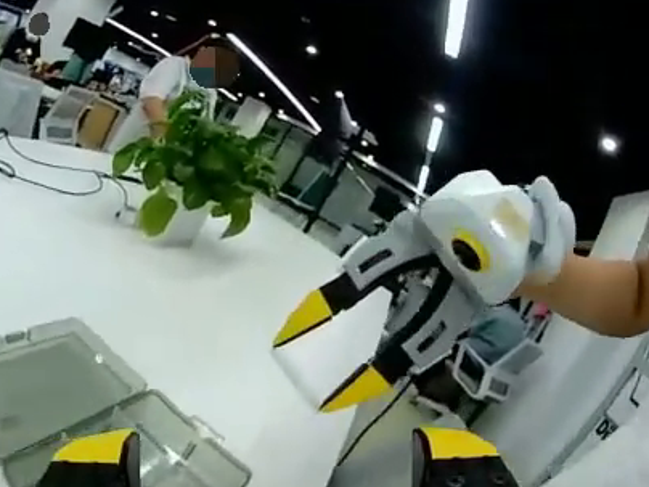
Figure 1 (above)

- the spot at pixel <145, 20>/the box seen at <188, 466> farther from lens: spot at pixel <145, 20>
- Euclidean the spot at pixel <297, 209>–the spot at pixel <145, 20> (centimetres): 488
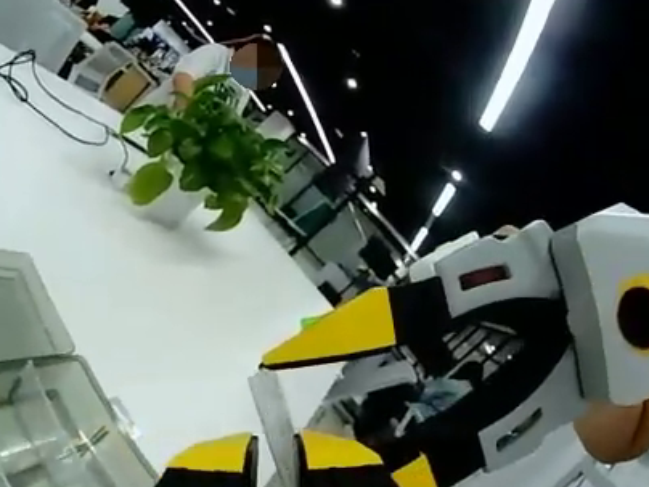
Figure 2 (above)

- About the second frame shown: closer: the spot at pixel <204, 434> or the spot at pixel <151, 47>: spot at pixel <204, 434>
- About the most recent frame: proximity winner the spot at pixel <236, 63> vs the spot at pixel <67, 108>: spot at pixel <67, 108>
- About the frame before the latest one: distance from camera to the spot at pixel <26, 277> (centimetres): 30
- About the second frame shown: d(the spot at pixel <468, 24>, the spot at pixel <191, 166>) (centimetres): 304
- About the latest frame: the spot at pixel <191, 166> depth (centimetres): 58
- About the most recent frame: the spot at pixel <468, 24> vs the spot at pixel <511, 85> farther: spot at pixel <468, 24>
